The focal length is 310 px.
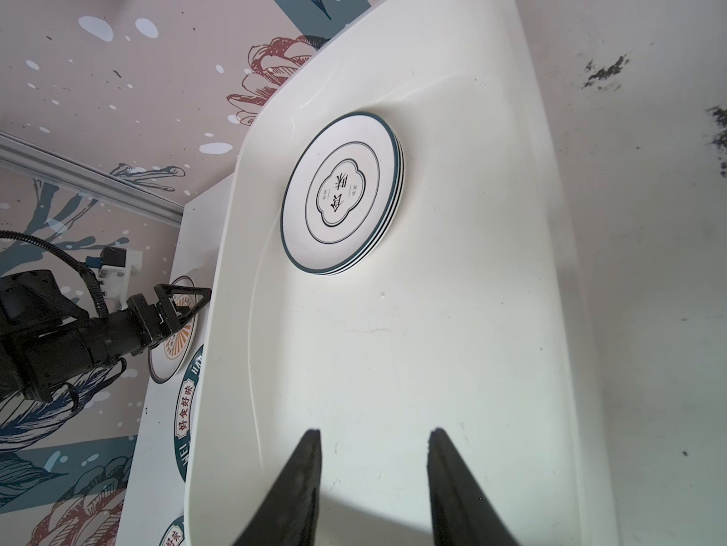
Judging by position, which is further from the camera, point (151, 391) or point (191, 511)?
point (151, 391)

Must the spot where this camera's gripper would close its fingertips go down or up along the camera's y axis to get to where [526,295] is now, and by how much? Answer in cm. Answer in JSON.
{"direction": "up", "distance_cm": 3.4}

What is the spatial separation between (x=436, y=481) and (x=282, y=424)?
309 mm

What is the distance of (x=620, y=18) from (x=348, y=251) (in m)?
0.284

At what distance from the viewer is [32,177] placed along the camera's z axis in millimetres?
588

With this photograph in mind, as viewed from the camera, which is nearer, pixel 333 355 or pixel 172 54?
pixel 333 355

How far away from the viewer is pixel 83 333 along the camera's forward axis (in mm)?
392

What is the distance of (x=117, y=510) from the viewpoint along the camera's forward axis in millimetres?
610

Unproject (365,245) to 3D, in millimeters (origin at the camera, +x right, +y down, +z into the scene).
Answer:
(2, -25, 296)

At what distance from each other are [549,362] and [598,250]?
79mm

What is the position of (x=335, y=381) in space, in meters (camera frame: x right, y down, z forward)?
(-0.029, 0.103, 0.317)

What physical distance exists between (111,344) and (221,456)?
0.230m

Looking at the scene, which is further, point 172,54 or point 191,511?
point 172,54

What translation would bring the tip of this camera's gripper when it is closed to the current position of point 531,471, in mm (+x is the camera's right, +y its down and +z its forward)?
(107, 72, 103)

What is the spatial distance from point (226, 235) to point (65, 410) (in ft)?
1.720

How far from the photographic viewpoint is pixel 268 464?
332 millimetres

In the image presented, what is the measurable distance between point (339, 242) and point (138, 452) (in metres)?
0.556

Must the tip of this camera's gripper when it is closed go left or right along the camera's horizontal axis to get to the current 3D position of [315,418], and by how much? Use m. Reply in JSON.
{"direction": "left", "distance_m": 0.052}

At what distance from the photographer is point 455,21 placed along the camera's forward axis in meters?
0.259

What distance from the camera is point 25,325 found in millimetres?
355

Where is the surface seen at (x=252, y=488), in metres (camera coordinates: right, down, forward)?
(-0.111, 0.203, 0.316)

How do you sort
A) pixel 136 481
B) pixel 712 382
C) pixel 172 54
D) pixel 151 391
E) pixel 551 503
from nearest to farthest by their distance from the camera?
pixel 712 382
pixel 551 503
pixel 172 54
pixel 136 481
pixel 151 391

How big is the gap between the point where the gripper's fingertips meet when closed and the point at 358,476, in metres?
0.217

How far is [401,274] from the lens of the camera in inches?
11.63

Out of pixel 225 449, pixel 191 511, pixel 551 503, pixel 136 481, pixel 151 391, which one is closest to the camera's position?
pixel 551 503

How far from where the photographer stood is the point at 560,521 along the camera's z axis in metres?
0.180

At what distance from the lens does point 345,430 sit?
295 mm
